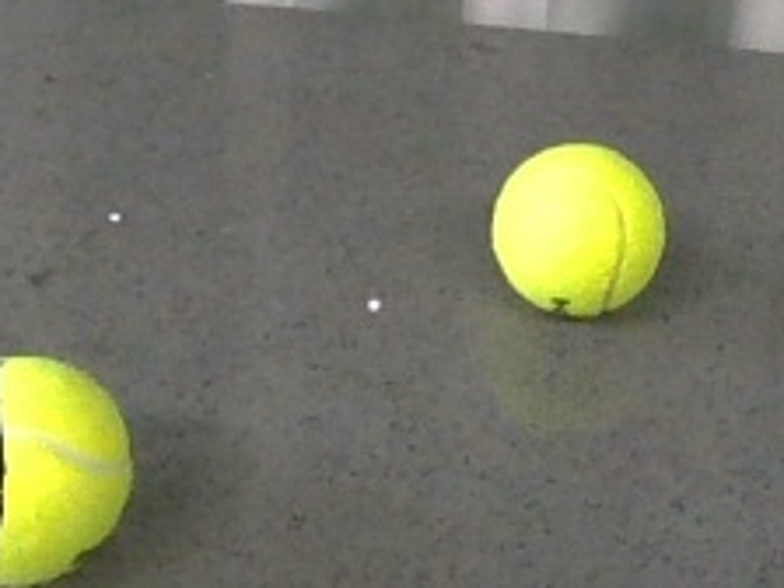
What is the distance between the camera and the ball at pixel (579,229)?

52.5 cm, roughly.

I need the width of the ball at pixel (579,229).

roughly 6.6 cm

